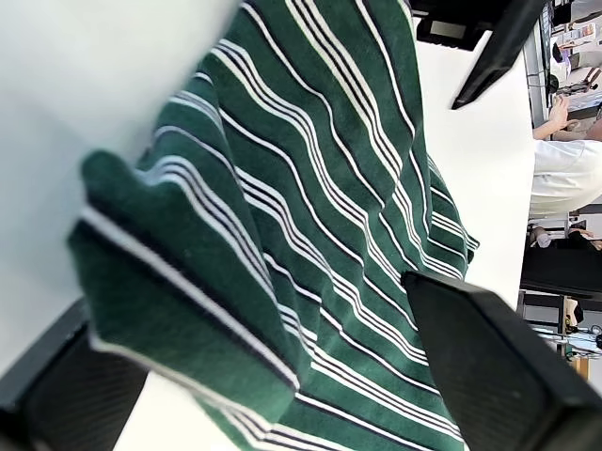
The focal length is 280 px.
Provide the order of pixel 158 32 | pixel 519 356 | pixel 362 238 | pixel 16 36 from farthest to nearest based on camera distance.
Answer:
1. pixel 362 238
2. pixel 158 32
3. pixel 16 36
4. pixel 519 356

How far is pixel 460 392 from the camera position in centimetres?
6.8

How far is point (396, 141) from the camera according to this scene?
179 millimetres

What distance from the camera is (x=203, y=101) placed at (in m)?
0.094

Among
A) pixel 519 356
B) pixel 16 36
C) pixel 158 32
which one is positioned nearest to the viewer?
pixel 519 356

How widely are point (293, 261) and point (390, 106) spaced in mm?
113

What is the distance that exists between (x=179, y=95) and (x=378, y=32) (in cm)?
11.5

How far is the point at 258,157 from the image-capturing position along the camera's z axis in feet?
0.364

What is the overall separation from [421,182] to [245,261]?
0.183 m

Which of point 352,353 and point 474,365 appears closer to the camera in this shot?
point 474,365

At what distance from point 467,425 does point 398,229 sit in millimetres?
156

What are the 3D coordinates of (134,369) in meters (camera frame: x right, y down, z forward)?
(-0.044, 0.033, 0.076)

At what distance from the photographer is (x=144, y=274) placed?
72 millimetres

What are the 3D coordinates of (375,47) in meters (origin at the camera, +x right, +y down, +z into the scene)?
(0.042, -0.107, 0.153)

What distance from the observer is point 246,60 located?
0.107 m

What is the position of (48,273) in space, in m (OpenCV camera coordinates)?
(-0.075, 0.008, 0.086)

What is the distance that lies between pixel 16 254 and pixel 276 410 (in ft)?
0.309

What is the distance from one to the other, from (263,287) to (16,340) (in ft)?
0.236

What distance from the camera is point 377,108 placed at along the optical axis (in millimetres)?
163

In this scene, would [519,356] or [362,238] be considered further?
[362,238]

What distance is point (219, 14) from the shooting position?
12.0 cm

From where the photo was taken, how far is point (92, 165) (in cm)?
6.4

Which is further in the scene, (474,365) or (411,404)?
(411,404)
